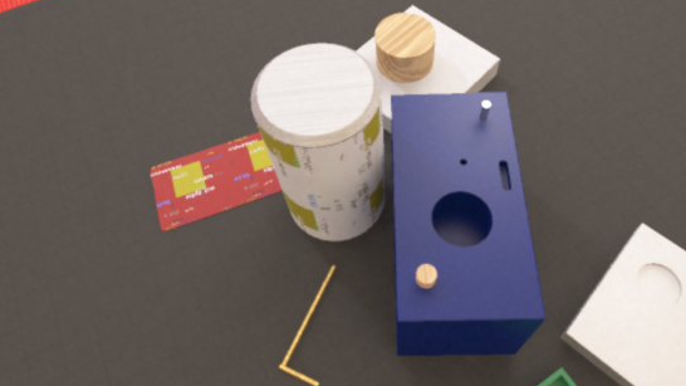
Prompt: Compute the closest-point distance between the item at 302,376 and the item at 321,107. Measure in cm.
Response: 1.6 cm

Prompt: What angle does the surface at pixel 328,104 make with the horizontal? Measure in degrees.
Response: 0°

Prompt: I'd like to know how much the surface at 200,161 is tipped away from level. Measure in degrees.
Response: 0°

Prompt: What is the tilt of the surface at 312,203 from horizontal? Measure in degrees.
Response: 90°

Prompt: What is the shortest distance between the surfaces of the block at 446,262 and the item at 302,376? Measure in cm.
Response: 3.7 cm

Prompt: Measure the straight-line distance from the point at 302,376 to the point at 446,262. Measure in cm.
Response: 11.6 cm

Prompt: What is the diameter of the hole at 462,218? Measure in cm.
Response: 3.1 cm

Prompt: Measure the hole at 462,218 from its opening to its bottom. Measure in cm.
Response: 2.3 cm

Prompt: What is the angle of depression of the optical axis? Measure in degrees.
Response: 62°

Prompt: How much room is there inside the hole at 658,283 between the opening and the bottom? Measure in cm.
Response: 0.3 cm

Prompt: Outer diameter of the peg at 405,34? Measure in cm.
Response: 4.4 cm

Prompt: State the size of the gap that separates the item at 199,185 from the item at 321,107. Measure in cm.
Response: 0.7 cm

